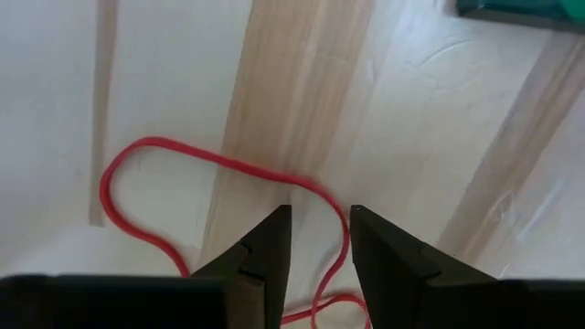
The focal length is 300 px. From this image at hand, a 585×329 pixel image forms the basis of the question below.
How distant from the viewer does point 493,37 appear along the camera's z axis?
0.09 metres

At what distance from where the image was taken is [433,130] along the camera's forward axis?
10.0 cm

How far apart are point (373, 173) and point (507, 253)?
2.65 inches

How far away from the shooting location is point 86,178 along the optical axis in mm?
105

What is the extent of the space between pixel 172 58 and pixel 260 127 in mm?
34

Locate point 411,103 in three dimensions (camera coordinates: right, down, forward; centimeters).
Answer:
(3.9, -2.0, 9.7)

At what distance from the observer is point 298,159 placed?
0.338 feet

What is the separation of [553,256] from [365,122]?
3.82 inches

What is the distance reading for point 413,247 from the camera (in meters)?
0.07

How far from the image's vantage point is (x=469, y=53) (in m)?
0.09

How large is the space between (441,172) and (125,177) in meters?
0.11

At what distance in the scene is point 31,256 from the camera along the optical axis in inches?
4.60

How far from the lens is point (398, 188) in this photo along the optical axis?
0.352ft

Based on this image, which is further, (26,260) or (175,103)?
(26,260)

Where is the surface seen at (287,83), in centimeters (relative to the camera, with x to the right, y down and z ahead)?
(-0.2, -2.6, 9.4)
